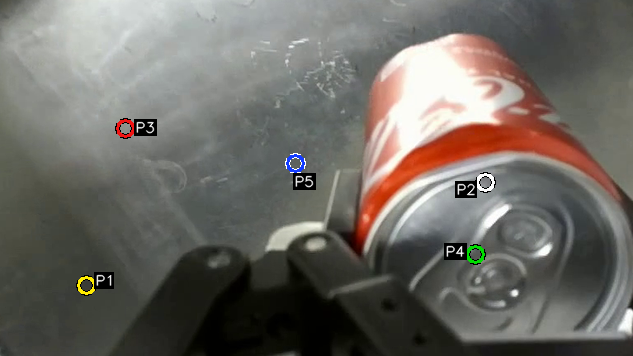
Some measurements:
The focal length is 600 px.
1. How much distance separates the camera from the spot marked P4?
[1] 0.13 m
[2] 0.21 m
1
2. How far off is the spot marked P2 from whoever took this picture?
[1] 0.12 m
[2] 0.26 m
1
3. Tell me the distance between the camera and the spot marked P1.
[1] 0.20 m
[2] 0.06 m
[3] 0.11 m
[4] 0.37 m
4
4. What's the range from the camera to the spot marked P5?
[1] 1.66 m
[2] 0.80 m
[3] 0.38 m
3
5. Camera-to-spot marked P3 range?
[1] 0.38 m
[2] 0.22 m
1
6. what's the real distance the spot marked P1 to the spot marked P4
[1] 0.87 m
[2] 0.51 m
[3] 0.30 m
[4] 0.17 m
3
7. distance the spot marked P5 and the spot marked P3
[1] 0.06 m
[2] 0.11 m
2
